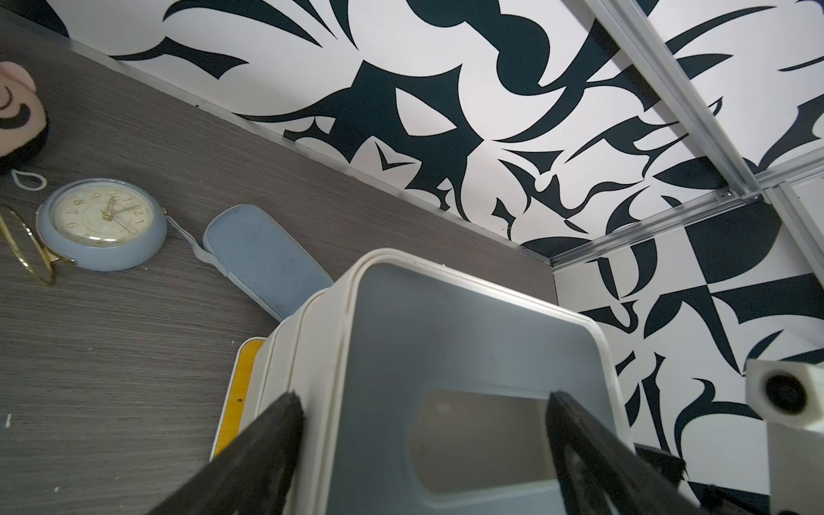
[request] If the arm was aimed at the blue-grey soft pouch but stopped at the clock, on which side of its target did it miss, left or right?
[reply] left
[request] Suppose the clock is rotated so it points at the blue-grey soft pouch. Does it then point left or right in the camera's view?
[reply] right
